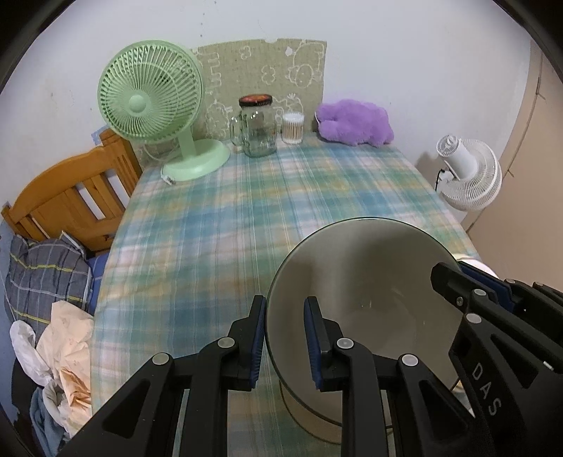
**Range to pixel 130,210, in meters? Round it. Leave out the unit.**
0.38

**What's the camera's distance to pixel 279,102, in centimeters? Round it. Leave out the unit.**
49

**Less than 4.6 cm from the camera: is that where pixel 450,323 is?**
Nope

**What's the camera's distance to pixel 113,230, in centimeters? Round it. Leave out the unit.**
67

